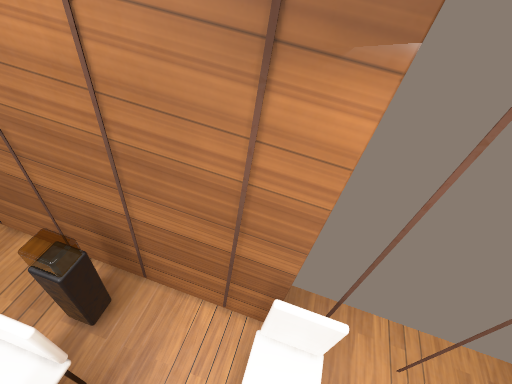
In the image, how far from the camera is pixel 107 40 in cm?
97.4

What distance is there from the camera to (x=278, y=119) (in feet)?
3.230

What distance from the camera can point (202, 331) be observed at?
2.124m

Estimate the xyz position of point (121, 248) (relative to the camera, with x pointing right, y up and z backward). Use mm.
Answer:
(-1010, -424, -2080)

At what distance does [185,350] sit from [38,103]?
1.799m

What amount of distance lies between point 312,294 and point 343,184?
1675 mm

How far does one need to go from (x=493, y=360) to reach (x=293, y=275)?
2.083m

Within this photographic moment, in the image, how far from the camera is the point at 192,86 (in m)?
0.997

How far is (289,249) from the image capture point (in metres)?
1.477

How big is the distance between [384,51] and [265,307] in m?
1.797

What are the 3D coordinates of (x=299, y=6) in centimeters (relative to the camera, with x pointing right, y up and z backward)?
(11.7, 49.7, -74.3)

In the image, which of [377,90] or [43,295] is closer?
[377,90]

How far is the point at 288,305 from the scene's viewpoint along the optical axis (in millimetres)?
1421

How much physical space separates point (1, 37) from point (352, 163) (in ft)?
4.783

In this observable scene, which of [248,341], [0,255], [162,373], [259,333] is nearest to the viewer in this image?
[259,333]

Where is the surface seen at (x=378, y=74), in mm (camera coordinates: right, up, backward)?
(352, 338, -796)

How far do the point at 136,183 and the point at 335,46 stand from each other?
1171 millimetres

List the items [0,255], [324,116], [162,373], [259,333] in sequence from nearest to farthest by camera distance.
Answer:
[324,116], [259,333], [162,373], [0,255]

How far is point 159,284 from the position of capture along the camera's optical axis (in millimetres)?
2324

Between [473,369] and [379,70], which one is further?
[473,369]

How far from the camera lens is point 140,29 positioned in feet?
2.994

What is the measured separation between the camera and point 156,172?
137.4 cm

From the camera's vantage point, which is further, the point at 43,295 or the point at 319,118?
the point at 43,295
